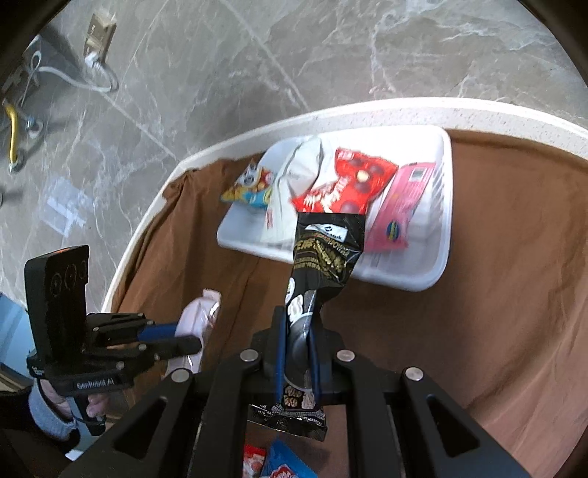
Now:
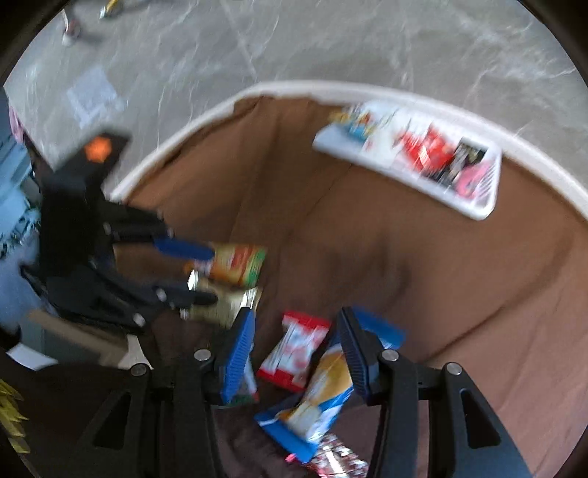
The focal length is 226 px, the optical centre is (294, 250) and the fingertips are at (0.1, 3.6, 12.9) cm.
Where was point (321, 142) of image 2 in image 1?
[225, 236]
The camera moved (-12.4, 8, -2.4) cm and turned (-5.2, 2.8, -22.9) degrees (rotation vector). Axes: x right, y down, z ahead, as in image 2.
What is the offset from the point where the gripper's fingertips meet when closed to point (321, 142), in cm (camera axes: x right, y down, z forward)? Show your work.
In image 1: (225, 236)
Lens distortion: small
Without the rotation = (225, 236) rotated by (5.2, -2.8, 22.9) degrees = (227, 186)
Shift in x = 227 - 321 = -94 px
Pixels from centre = 227 - 294 = -67 px
Depth = (focal length * move right - pixels from centre * move ahead) / shift = (226 * (-12.4) - (-67) * (-2.4)) / (-94) = (-2802.4 - 160.8) / (-94) = -2963.2 / (-94) = 31.5 cm
Right of the camera ~ 4.1 cm
Down from the camera ~ -16.3 cm
Offset = (right, down, depth) - fingertips = (4.1, -16.3, 31.5) - (0.1, 3.6, 12.9) = (4.0, -19.9, 18.6) cm
Between the fingers? no
